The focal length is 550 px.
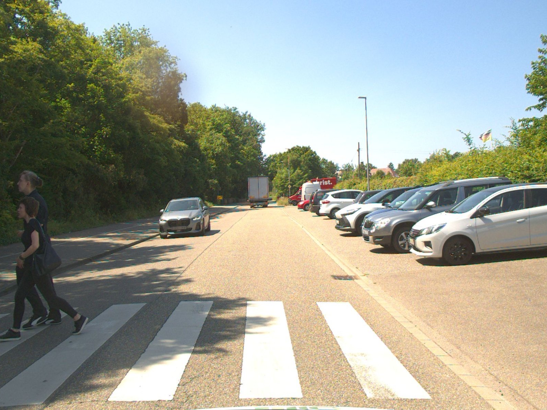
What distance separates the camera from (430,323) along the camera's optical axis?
6.82 m

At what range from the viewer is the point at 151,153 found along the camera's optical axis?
1855 inches

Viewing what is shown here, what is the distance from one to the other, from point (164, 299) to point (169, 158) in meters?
44.6

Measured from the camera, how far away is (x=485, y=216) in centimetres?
1138

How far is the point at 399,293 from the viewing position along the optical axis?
29.2ft

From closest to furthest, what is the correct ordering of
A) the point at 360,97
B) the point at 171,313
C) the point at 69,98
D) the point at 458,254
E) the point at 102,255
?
the point at 171,313 < the point at 458,254 < the point at 102,255 < the point at 69,98 < the point at 360,97

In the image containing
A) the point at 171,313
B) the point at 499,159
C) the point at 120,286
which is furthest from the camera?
the point at 499,159

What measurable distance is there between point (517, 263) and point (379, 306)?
13.4ft

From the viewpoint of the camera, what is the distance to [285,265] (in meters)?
12.4

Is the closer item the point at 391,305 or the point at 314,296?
the point at 391,305

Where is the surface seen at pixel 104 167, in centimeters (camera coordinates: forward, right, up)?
(3459, -1062, 225)

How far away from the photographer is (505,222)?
1134 cm

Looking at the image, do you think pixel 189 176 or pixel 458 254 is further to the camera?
pixel 189 176

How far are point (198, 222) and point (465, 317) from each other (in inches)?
648

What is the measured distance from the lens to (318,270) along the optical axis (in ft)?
38.6

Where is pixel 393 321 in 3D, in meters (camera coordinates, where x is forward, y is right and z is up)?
(6.91, 1.50, -1.39)

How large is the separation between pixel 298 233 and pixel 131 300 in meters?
14.4

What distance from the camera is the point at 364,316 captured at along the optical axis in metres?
7.24

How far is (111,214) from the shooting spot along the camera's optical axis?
127 feet

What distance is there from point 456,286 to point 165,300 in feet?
15.4

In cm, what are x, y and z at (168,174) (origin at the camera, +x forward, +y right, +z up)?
(5978, -1138, 312)

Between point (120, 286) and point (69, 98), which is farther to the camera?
point (69, 98)

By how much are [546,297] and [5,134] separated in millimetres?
24192
